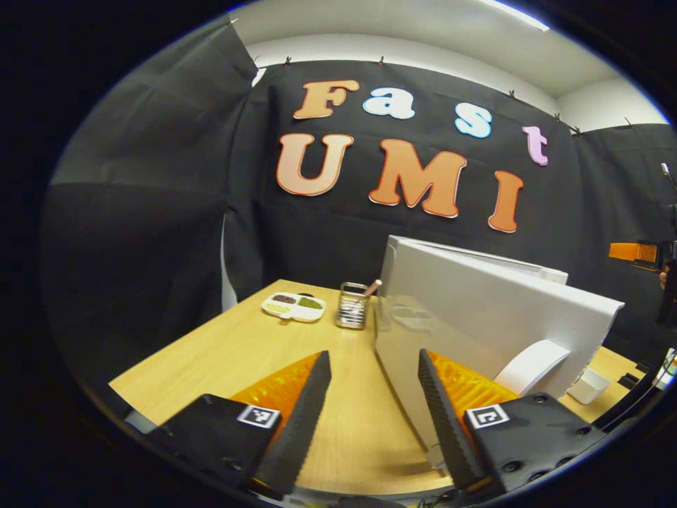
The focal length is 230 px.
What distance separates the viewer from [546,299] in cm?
9.6

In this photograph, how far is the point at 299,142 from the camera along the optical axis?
84.5cm

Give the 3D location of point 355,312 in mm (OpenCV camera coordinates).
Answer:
(41, 167, 551)

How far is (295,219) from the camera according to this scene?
0.905 metres

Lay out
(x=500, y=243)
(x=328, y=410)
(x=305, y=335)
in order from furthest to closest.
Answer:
(x=500, y=243), (x=305, y=335), (x=328, y=410)

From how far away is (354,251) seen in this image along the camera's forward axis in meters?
0.890

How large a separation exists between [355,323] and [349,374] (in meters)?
0.202

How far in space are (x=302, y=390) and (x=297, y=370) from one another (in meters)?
0.022

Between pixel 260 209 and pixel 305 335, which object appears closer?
pixel 305 335

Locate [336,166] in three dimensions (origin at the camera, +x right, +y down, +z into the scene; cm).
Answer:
(-1.6, -39.6, 83.9)

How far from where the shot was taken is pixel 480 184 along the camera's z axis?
2.503 feet

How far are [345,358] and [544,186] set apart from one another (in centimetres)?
119.1

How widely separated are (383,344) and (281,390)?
0.313 meters

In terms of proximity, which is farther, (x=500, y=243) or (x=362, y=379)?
(x=500, y=243)

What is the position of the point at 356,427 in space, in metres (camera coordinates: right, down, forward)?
(0.011, 0.239, 0.197)

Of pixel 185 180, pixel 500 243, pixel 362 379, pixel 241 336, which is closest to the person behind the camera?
pixel 362 379

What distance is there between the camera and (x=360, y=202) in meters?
0.851

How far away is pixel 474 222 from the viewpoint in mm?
789

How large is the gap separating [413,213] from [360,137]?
0.419 metres

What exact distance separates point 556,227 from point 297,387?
1279 mm

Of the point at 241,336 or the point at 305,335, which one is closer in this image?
the point at 241,336

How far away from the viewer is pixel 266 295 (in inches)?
25.56

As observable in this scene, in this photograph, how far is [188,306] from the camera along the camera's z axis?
75.4 centimetres
